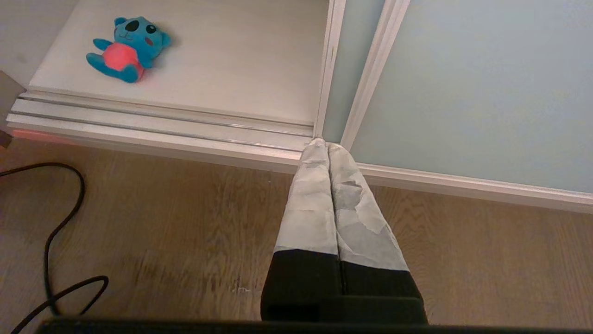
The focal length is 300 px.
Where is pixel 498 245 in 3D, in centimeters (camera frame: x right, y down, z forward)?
(49.2, 18.8, 72.3)

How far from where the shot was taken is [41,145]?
762 millimetres

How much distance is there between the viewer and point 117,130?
0.711 meters

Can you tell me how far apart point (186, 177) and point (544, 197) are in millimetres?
892

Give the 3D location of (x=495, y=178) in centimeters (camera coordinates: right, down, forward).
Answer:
(45.5, 2.4, 68.1)

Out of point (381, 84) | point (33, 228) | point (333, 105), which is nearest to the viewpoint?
point (381, 84)

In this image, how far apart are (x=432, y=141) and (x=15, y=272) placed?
0.925 meters

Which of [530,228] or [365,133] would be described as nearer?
[365,133]

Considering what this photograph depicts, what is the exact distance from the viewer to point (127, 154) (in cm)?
76.3

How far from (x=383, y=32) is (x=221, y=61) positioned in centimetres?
54.0

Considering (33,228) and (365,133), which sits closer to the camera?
(365,133)

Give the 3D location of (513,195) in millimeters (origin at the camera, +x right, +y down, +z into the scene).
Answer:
(539, 67, 740)

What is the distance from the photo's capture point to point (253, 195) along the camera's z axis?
2.409 ft

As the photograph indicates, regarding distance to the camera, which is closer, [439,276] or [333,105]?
[333,105]

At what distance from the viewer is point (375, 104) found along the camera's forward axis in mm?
479

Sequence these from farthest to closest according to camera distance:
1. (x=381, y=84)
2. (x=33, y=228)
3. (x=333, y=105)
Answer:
(x=33, y=228) > (x=333, y=105) > (x=381, y=84)

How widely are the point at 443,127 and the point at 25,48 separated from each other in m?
0.967

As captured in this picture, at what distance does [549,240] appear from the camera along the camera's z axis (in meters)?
0.738

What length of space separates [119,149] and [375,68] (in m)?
0.675

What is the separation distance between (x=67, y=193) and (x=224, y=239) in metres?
0.406

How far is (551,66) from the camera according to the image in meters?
0.375

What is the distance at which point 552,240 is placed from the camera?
739 millimetres

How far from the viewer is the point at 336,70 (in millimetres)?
470
